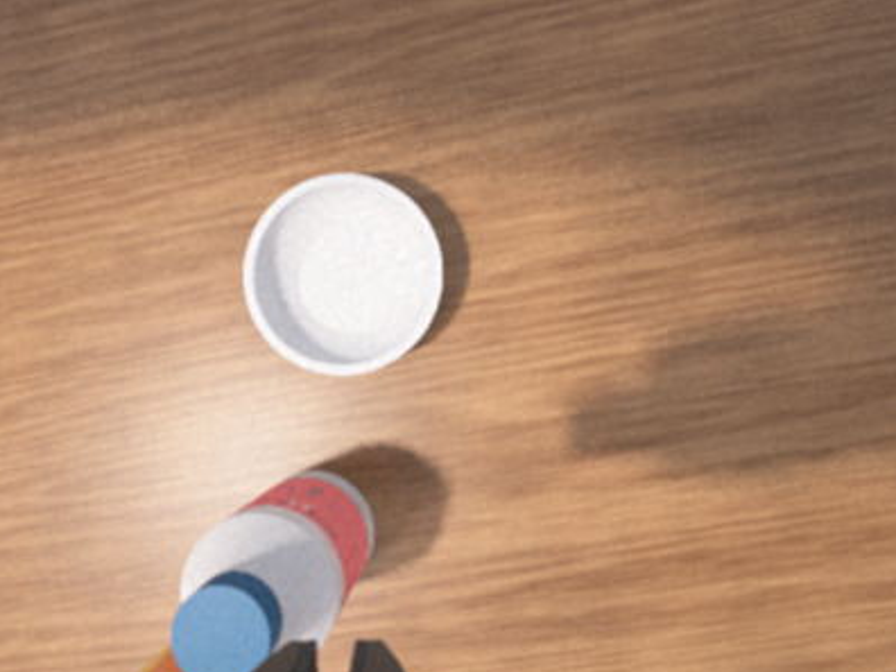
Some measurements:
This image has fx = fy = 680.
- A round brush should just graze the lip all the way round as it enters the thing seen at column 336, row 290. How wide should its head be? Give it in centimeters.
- 7.7 centimeters
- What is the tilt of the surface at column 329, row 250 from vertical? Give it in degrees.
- 90 deg
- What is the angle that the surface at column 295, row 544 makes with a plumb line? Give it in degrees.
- 33 deg
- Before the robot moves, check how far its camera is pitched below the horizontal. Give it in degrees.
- 87 deg
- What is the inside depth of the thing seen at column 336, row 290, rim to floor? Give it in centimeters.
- 2.3 centimeters
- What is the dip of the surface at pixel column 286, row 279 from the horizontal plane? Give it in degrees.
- 41 deg
